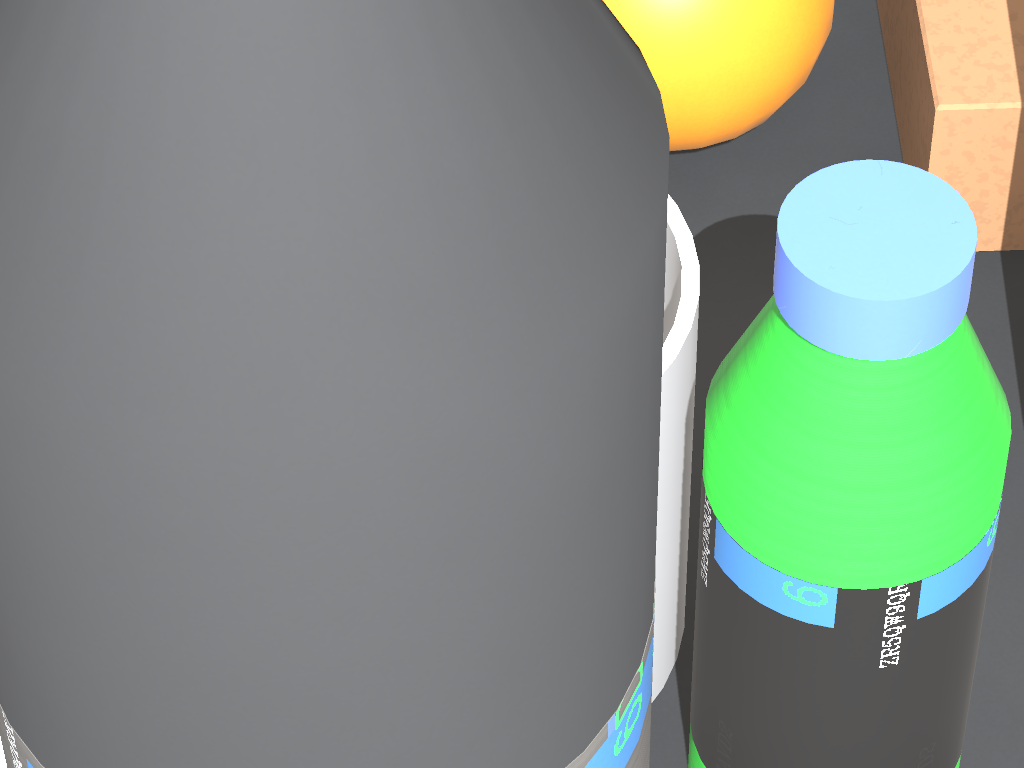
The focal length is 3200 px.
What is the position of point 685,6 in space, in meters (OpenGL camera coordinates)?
(0.035, 0.076, -0.645)

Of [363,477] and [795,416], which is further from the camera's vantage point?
[795,416]

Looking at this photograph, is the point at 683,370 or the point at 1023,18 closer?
the point at 683,370

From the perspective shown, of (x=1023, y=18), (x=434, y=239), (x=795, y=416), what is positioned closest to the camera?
(x=434, y=239)

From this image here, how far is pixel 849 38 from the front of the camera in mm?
718

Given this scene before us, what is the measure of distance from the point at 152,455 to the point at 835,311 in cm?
16.7

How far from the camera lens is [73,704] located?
378mm

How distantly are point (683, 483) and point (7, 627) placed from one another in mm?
205

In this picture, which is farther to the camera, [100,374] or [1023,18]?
[1023,18]

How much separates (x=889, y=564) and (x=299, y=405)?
19.4cm

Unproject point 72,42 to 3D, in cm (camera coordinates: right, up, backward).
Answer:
(-4.4, 3.4, -32.1)

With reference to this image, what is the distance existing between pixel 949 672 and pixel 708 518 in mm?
50

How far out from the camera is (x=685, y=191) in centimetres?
68.5

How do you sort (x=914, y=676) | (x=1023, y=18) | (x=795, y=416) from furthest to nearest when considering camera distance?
1. (x=1023, y=18)
2. (x=914, y=676)
3. (x=795, y=416)

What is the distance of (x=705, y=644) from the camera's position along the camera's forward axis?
1.784 ft

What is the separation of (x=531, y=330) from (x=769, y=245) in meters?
0.343

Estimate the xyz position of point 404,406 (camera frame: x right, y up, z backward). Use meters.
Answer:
(-0.011, -0.002, -0.331)

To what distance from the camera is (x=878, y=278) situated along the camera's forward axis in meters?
0.474

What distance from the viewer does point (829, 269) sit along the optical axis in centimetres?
47.6

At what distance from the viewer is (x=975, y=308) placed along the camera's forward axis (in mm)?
661

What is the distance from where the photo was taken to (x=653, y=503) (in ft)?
1.284

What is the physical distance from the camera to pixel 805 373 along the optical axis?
1.603 ft

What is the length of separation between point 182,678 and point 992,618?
0.276 m
